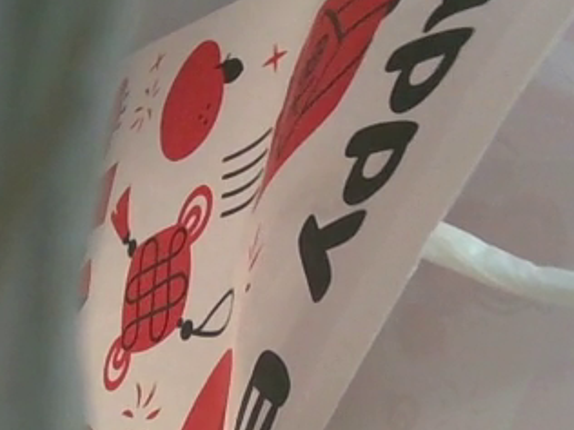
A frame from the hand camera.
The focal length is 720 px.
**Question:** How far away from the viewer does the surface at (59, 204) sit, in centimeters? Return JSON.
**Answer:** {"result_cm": 20}

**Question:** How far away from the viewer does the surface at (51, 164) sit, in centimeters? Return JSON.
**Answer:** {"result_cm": 20}

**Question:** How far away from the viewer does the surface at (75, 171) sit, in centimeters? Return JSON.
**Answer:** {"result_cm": 20}

